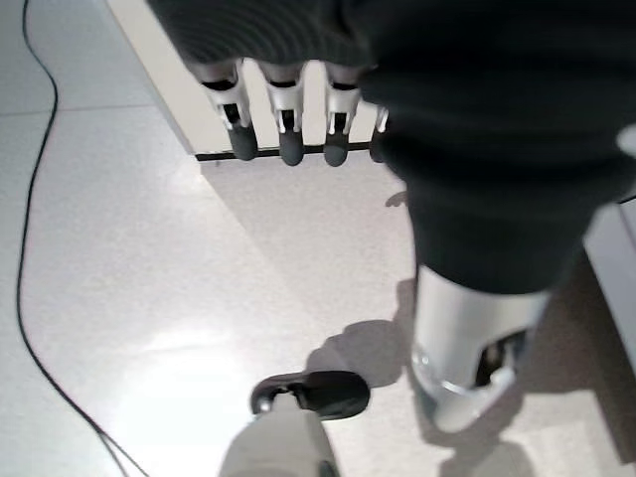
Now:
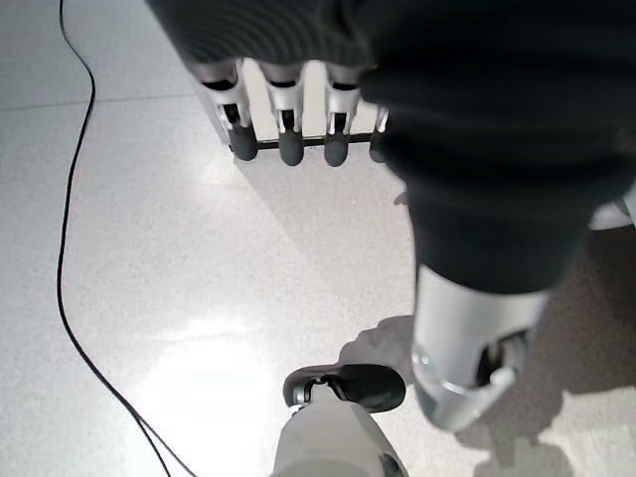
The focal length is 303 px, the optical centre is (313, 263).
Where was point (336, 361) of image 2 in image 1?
[303, 369]
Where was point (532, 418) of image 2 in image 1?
[493, 418]
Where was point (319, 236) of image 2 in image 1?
[287, 244]
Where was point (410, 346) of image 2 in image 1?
[376, 351]
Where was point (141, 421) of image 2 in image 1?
[106, 438]
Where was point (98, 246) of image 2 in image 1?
[60, 260]
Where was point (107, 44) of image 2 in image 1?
[70, 53]
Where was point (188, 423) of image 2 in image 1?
[153, 438]
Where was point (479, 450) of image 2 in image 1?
[443, 451]
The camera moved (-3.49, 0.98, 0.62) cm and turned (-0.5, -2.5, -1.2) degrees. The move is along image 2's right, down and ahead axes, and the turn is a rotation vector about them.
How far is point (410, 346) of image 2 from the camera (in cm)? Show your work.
In image 1: (376, 351)
Lens distortion: small
Without the rotation = (376, 351) rotated by (0.5, 2.5, 1.2) degrees = (388, 350)
Parallax in x = 388 - 410 = -22 px
Pixels from centre = 388 - 313 = 75 px
Depth = (focal length · move right - pixels from centre · move ahead) / parallax = (303 · (-3.49) - 75 · 0.62) / (-22) = (-1057.47 - 46.5) / (-22) = -1103.97 / (-22) = 50.2 cm
